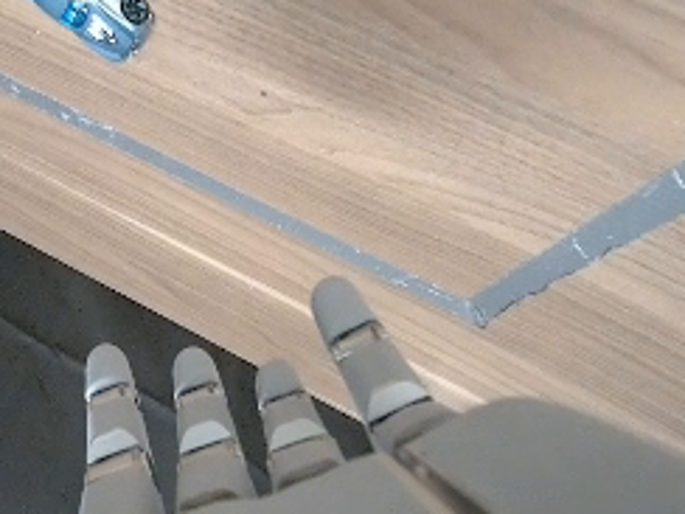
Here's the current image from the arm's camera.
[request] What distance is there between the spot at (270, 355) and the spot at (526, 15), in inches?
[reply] approx 15.3 in
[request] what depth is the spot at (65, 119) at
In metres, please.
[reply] Around 0.385 m.
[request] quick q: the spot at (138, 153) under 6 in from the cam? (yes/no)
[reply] no
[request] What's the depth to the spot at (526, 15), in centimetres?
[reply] Close to 24.6 cm.
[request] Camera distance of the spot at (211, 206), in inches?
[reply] About 16.1 in from the camera.
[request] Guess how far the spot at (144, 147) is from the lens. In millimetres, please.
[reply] It's 380 mm away.
